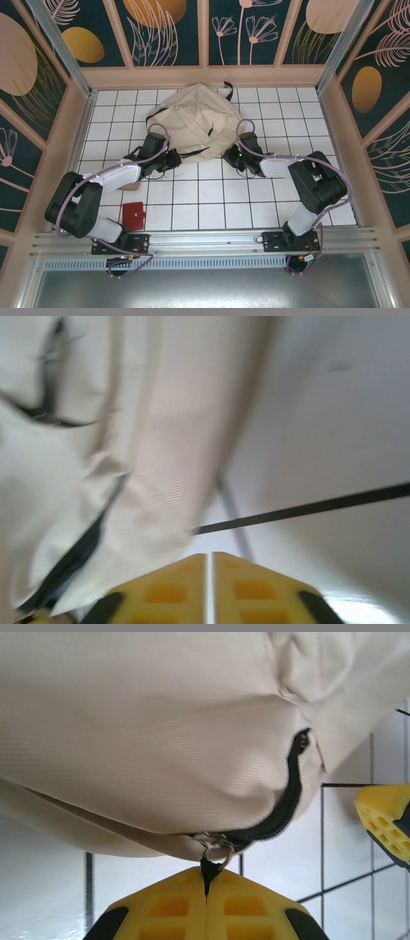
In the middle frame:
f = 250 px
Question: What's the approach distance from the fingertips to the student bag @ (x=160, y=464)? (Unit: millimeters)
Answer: Roughly 48 millimeters

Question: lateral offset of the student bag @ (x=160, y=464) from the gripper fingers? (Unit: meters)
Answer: Left by 0.025 meters

